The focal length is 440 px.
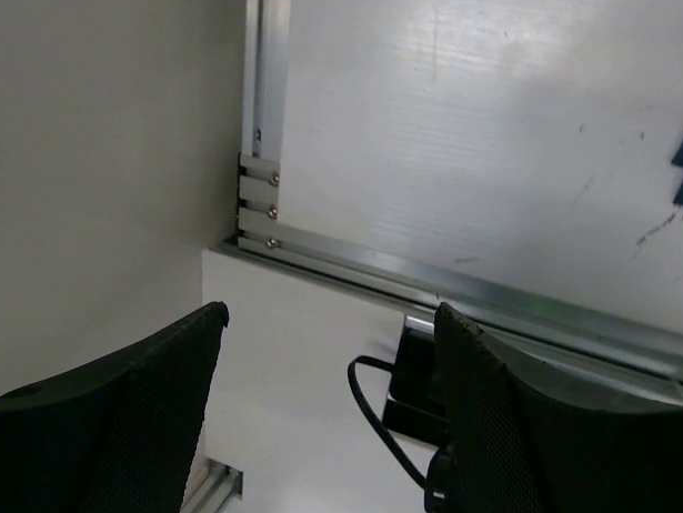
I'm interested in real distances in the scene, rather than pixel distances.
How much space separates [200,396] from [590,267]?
261 mm

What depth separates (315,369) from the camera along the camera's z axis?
39.8cm

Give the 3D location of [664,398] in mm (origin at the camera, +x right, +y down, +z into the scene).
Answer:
(218, 95, 289)

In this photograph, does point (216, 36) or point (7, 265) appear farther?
point (216, 36)

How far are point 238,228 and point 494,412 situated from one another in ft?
1.167

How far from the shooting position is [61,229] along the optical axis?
0.264m

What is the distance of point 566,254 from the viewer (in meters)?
0.287

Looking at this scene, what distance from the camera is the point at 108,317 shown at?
0.318m

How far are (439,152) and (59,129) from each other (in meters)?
0.232

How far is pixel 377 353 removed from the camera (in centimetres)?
36.5

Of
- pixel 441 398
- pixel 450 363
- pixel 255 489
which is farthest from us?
pixel 255 489

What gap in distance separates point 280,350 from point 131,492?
321 mm

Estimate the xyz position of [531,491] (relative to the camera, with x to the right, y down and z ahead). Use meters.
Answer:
(0.032, 0.039, 0.071)

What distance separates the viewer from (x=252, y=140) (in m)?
0.371

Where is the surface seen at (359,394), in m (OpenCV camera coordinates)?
(0.013, 0.097, 0.306)

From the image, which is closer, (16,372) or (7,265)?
(7,265)

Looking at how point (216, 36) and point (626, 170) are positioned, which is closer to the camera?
point (626, 170)

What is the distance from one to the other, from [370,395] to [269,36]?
0.306 metres

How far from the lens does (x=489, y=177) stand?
11.40 inches

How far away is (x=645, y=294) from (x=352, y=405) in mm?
247

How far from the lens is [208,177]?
0.374 metres

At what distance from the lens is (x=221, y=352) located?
1.434 feet

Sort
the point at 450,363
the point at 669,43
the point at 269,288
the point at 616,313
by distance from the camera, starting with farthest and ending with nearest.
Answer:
1. the point at 269,288
2. the point at 616,313
3. the point at 669,43
4. the point at 450,363
